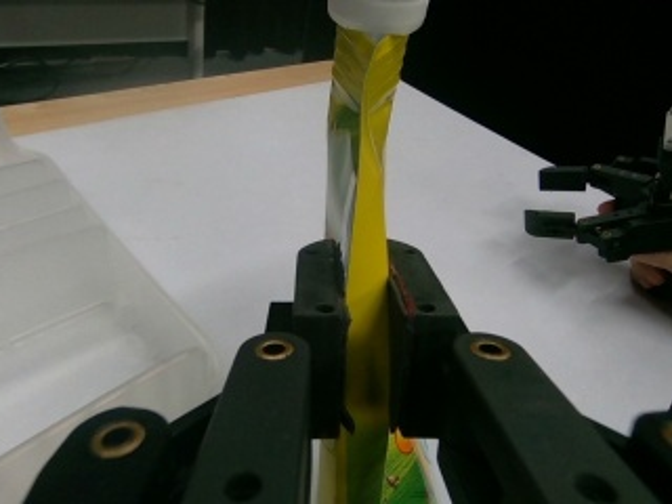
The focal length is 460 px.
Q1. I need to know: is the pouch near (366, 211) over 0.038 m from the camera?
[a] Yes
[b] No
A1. a

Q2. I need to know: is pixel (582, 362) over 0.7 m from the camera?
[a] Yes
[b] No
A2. b

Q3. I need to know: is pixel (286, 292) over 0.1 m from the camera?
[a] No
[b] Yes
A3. b

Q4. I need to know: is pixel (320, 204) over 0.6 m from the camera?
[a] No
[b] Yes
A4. a

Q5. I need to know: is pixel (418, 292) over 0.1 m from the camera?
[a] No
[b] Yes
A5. a

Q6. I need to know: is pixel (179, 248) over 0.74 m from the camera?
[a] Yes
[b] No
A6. b

